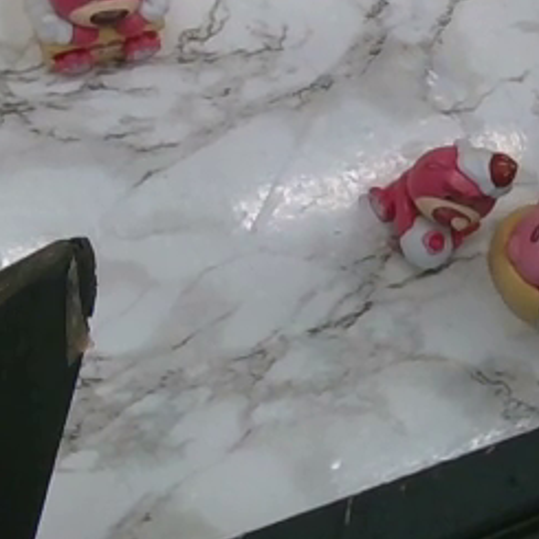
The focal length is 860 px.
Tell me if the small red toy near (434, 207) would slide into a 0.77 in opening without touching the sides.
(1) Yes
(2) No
(2) No
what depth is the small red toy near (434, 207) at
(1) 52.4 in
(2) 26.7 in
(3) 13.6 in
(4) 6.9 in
(3) 13.6 in
